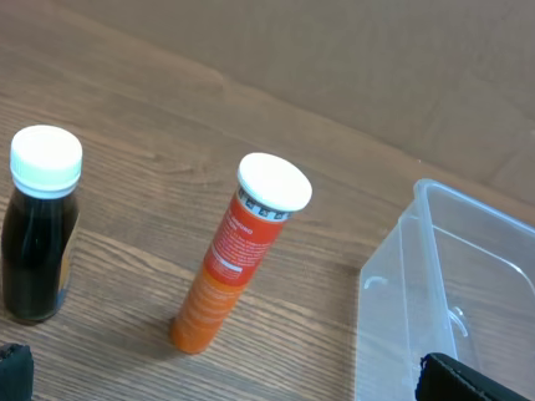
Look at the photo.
Prompt: If the white cap at pixel [44, 147] tows the orange tube behind it, which way is the pair heading in the image, right or left?
Response: left

Prompt: Seen from the reverse side of a transparent slide of this photo, which side of the white cap at pixel [44, 147] is the orange tube on: right or left?
Response: left

Prompt: Suppose a robot must pull the container at pixel [475, 293], not push it, so it ends up further off-centre in the image. Which side of the container at pixel [475, 293] should the gripper hold, right or left?
Response: right

